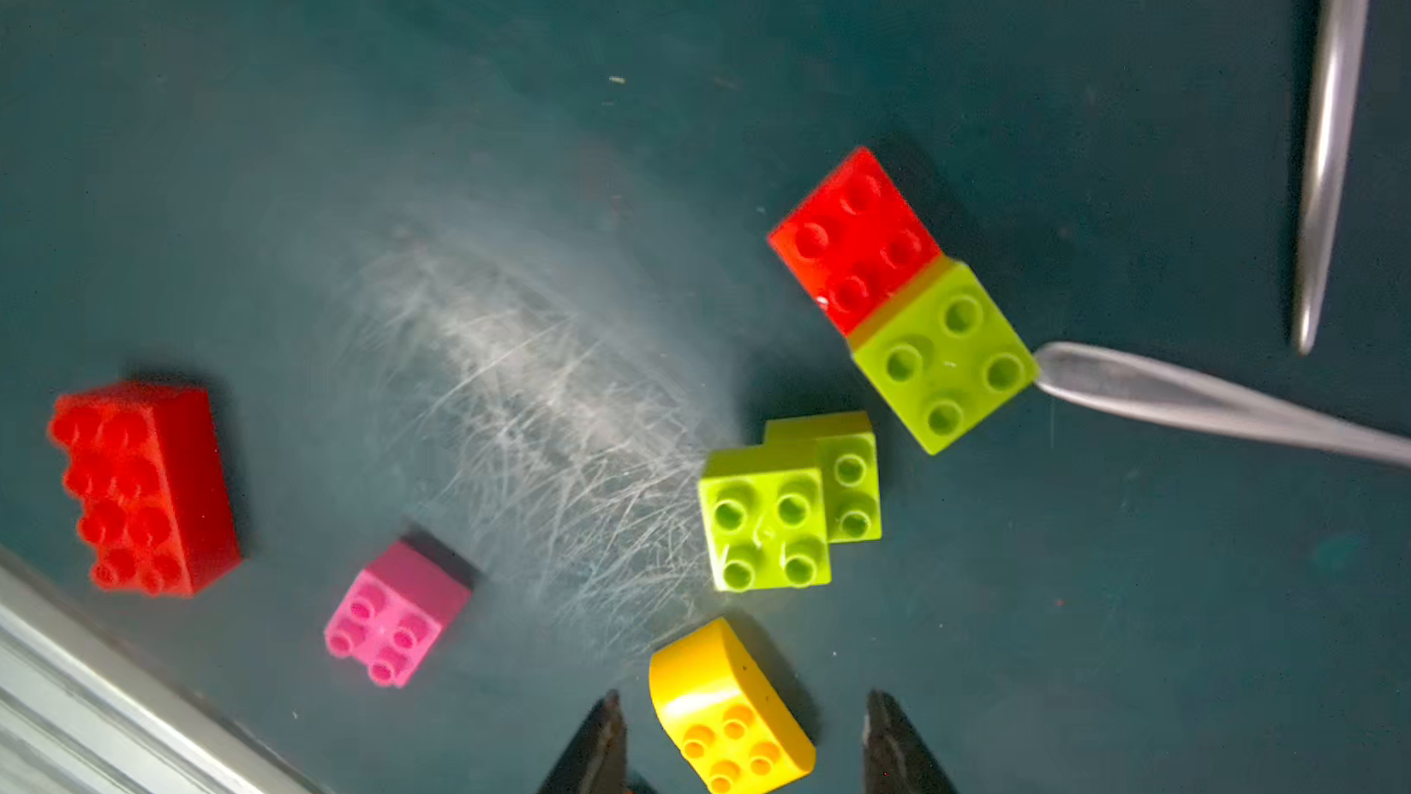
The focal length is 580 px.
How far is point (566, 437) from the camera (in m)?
0.187
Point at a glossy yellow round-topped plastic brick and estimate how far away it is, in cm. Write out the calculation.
Pixel: (730, 716)
Opposite edges: (673, 643), (775, 790)
Size in the image = sqrt((775 - 673)^2 + (790 - 643)^2) = 179 px
Actual size: about 5.9 cm
Distance from the camera = focal length * actual size / size in the image = 580 * 5.9 / 179 = 19.1 cm
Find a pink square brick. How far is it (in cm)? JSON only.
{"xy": [391, 613], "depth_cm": 19.1}
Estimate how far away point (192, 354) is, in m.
0.191
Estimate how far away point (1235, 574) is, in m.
0.180
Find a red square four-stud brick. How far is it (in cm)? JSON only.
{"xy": [854, 236], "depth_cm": 14.1}
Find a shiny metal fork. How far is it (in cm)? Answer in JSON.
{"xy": [1227, 412], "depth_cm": 16.4}
